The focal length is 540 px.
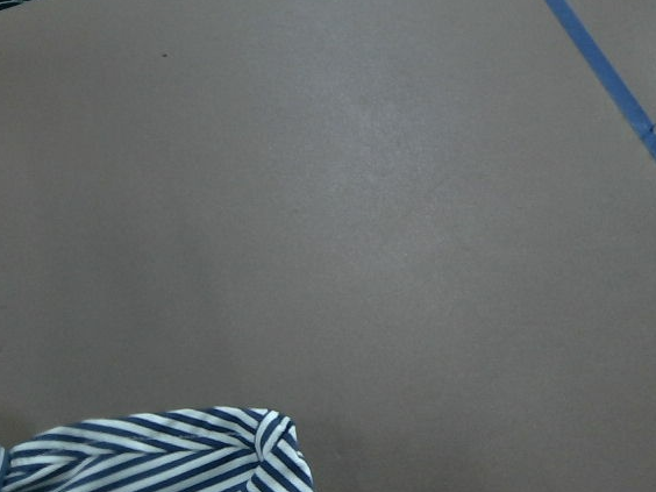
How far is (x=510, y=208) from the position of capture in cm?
25.3

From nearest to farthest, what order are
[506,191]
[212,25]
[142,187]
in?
[506,191] < [142,187] < [212,25]

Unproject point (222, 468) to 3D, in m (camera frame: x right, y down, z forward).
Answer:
(-0.042, 0.089, 0.216)

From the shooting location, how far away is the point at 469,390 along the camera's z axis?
0.733 feet

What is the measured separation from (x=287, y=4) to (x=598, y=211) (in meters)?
0.21

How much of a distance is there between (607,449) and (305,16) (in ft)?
0.88

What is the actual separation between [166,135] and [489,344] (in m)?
0.20

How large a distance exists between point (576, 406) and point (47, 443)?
0.716 ft

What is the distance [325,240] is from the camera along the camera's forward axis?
25.7 cm

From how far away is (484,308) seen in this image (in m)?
0.24

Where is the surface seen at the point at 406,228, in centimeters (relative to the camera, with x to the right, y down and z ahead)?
(3.7, -0.8, 25.5)

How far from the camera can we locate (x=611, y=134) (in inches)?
10.35

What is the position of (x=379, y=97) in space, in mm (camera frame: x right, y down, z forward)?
(27, -79, 286)

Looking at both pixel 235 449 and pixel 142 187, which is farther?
pixel 142 187

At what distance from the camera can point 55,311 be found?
0.26m

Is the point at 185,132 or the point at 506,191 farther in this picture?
the point at 185,132

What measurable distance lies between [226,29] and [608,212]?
9.02 inches

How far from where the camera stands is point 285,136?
0.926ft

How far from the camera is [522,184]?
25.8 centimetres

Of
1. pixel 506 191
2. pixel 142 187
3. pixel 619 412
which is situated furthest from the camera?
pixel 142 187

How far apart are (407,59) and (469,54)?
0.03m

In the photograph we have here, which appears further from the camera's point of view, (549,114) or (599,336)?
(549,114)

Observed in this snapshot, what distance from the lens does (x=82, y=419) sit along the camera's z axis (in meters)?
0.23
